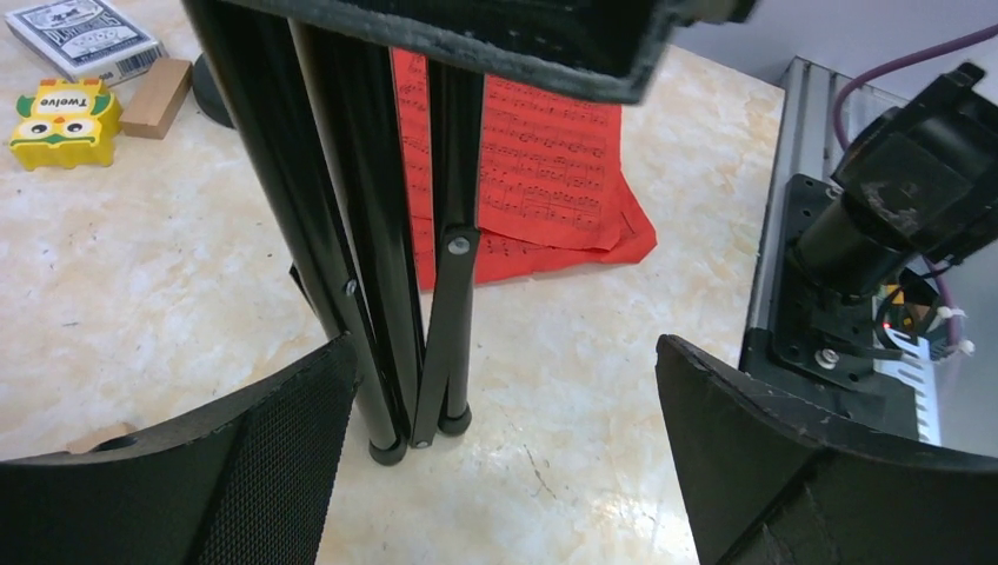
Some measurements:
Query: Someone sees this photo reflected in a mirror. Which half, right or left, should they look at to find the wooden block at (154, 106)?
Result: right
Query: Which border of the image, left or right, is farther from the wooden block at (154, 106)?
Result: right
